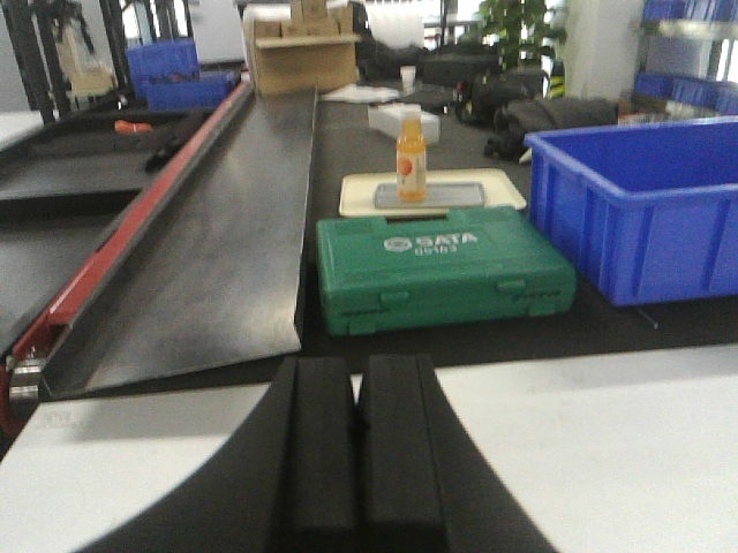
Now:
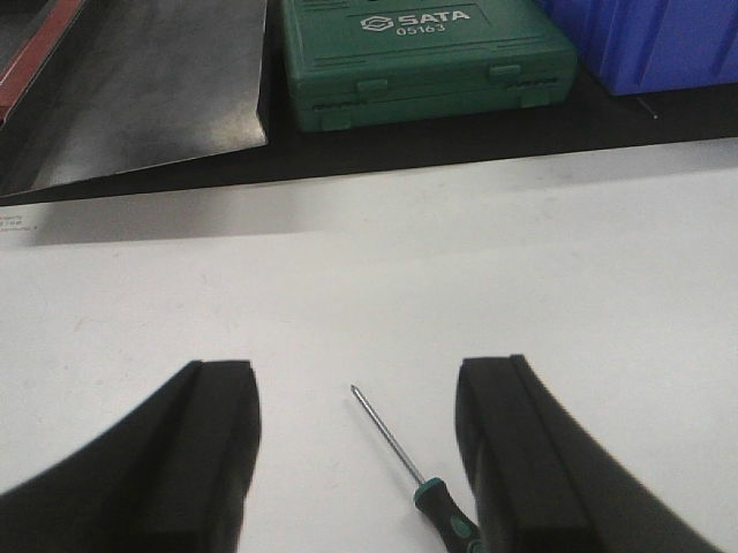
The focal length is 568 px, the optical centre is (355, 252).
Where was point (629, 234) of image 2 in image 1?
[644, 439]
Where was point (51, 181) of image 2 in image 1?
[104, 381]
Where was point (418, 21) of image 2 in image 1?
[433, 243]
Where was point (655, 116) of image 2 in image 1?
[656, 325]
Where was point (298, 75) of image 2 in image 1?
[329, 288]
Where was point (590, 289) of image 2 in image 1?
[612, 496]
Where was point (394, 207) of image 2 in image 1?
hidden
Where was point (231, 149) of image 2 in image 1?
[268, 353]
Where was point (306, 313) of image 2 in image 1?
hidden
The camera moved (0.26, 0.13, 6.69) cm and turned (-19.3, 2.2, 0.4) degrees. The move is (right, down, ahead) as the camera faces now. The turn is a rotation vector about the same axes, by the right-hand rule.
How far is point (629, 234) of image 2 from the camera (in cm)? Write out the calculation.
In image 1: (644, 439)
Lens distortion: small
With the camera's turn undone = (644, 439) rotated by (19.3, -2.2, -0.4) degrees = (604, 238)
Disparity in x = 604 − 629 = -25 px
Pixels from centre = 604 − 355 = 249 px
Depth = (focal length × move right − pixels from centre × move ahead) / disparity = (568 × 0.26 − 249 × 6.69) / (-25) = (147.68 − 1665.81) / (-25) = -1518.13 / (-25) = 60.7 cm
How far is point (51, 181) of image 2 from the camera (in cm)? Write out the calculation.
In image 1: (104, 381)
Lens distortion: small
With the camera's turn undone = (104, 381) rotated by (19.3, -2.2, -0.4) degrees = (83, 190)
Disparity in x = 83 − 51 = 32 px
Pixels from centre = 83 − 355 = -272 px
Depth = (focal length × move right − pixels from centre × move ahead) / disparity = (568 × 0.26 − (-272) × 6.69) / 32 = (147.68 − (-1819.68)) / 32 = 1967.36 / 32 = 61.5 cm
